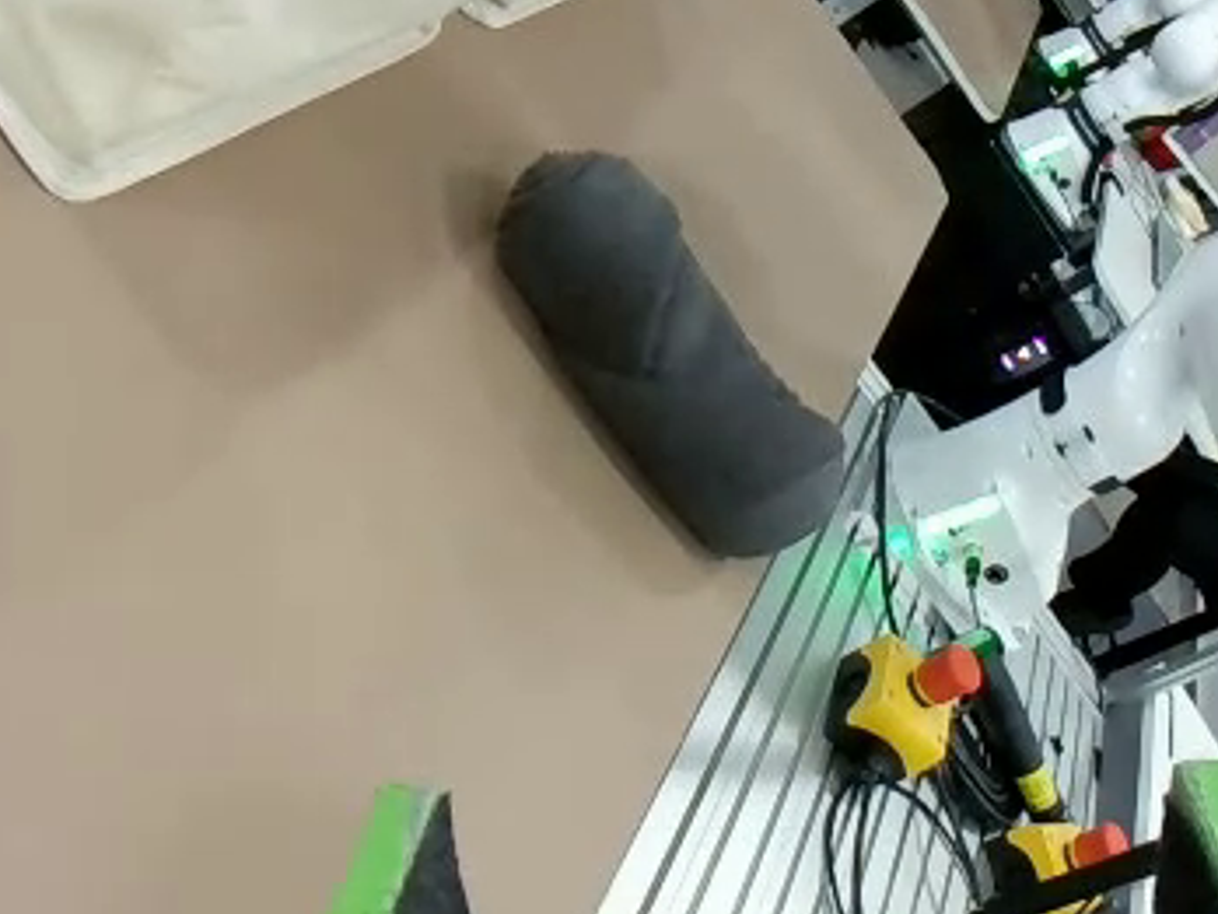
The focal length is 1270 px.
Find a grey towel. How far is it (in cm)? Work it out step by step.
Position in the image: (663, 344)
Edge pixels: (528, 170), (798, 536)
Size in pixels = √((798 - 528)² + (536 - 170)²) = 455 px
Physical size ≈ 20.8 cm
Distance from the camera = focal length × physical size / size in pixels = 1270 × 20.8 / 455 = 58.1 cm
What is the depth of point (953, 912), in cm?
91.0
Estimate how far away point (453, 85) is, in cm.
60.5
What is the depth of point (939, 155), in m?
2.031
